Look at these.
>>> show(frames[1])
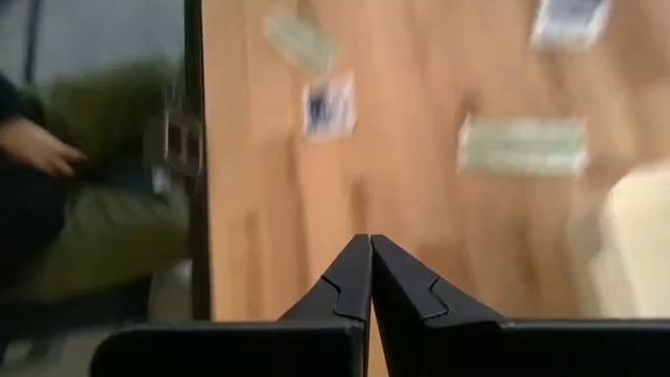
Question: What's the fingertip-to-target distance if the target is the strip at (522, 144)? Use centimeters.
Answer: approx. 21.4 centimeters

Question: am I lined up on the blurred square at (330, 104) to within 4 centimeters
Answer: yes

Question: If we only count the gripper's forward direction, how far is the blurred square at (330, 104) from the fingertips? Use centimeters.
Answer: approx. 22.6 centimeters

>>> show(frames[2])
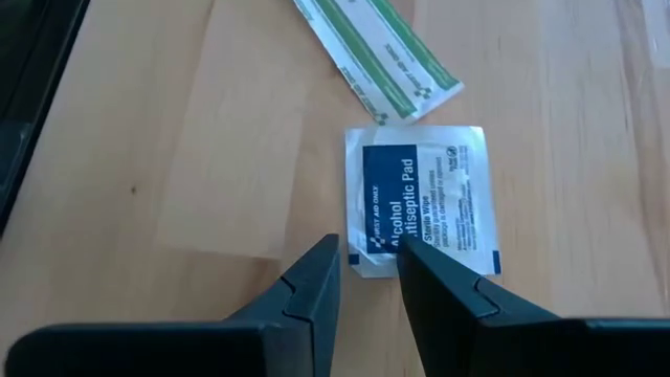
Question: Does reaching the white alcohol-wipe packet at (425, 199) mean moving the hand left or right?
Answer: right

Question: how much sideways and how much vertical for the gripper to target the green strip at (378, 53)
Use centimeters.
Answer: right 0.4 centimeters and up 5.9 centimeters

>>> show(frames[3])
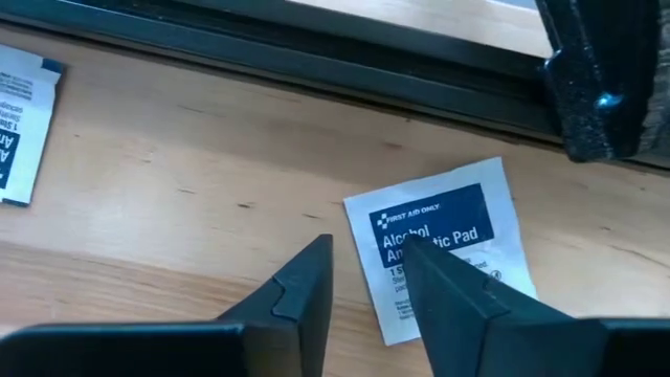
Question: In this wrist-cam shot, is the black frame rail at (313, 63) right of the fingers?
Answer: no

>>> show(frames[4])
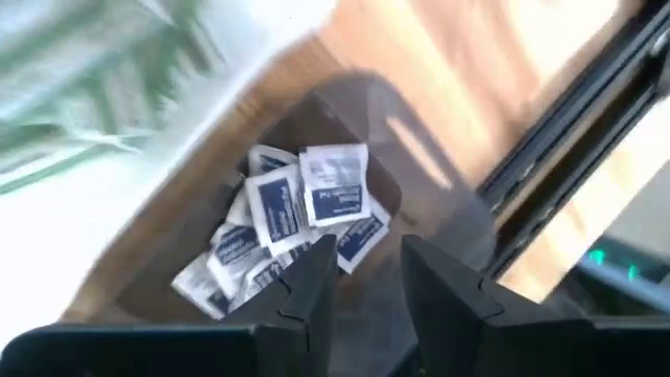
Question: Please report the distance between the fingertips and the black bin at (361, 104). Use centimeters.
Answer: approx. 12.7 centimeters

